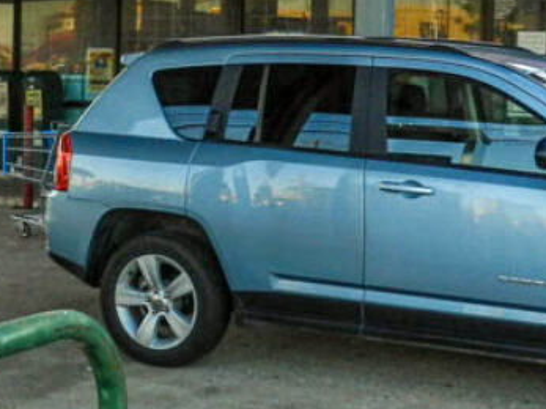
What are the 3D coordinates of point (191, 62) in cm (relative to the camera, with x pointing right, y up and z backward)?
(-50, 86, -709)

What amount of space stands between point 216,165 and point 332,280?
37.3 inches

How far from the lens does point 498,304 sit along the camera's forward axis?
6.15 meters

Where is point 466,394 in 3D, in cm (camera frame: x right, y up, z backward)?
(103, -102, -663)

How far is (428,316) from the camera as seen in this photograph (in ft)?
20.7

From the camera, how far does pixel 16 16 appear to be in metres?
16.9

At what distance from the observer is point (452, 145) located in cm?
636

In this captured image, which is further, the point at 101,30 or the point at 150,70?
the point at 101,30

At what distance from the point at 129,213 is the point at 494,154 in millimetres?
2178

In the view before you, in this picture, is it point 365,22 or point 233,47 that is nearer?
point 233,47

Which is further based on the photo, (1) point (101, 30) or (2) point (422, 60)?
(1) point (101, 30)

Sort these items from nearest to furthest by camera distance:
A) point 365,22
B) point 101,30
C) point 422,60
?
point 422,60 → point 365,22 → point 101,30

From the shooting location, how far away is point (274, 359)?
7207 millimetres

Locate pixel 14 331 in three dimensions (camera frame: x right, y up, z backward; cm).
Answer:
(-74, -36, -337)

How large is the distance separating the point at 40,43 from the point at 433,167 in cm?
1144

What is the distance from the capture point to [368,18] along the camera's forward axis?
12.0 metres

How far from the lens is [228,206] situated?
671cm

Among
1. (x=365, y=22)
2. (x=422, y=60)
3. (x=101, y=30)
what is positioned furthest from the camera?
(x=101, y=30)

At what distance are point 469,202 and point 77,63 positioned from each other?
11029mm

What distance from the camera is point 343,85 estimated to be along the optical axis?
669 centimetres

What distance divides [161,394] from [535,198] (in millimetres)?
2181

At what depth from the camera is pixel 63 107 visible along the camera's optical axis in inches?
648

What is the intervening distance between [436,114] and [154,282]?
74.1 inches
